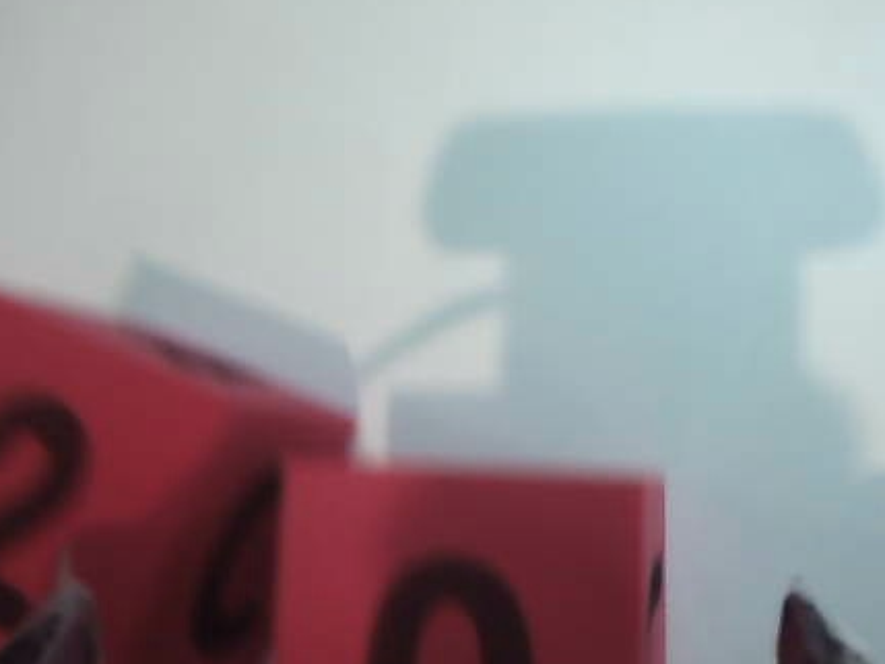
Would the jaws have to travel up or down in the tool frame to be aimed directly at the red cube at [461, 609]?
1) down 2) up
1) down
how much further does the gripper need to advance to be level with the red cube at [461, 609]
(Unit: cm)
1.8 cm.
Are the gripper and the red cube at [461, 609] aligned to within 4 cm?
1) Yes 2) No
1) Yes
